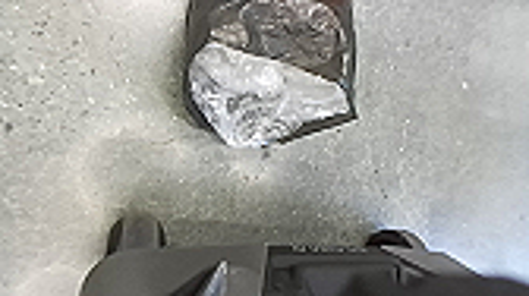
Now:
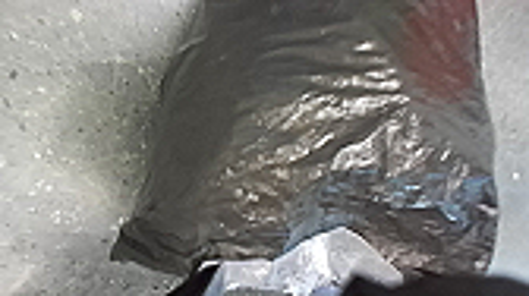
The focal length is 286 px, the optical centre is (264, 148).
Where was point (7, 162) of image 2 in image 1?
[115, 86]
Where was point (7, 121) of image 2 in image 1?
[112, 64]
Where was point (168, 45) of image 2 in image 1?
[183, 17]
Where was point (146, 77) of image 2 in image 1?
[174, 35]
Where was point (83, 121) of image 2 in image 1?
[147, 62]
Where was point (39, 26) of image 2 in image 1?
[120, 15]
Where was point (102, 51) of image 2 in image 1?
[150, 24]
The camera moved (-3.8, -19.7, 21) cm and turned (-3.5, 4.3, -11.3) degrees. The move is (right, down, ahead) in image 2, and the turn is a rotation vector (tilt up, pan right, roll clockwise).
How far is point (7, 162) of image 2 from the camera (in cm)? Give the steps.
In image 1: (115, 86)
Lens distortion: small
Without the rotation = (115, 86) rotated by (3.5, -4.3, 11.3) degrees = (102, 32)
Parallax in y = 32 - 162 = -130 px
Pixels from centre = 32 - 148 = -116 px
Depth = (focal length * move down - pixels from centre * move ahead) / parallax = (286 * (-19.7) - (-116) * 21) / (-130) = (-5634.2 - (-2436)) / (-130) = -3198.2 / (-130) = 24.6 cm
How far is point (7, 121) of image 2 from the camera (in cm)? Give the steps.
In image 1: (112, 64)
Lens distortion: small
Without the rotation = (112, 64) rotated by (3.5, -4.3, 11.3) degrees = (102, 8)
Parallax in y = 8 - 121 = -113 px
Pixels from centre = 8 - 148 = -140 px
Depth = (focal length * move down - pixels from centre * move ahead) / parallax = (286 * (-19.7) - (-140) * 21) / (-113) = (-5634.2 - (-2940)) / (-113) = -2694.2 / (-113) = 23.8 cm
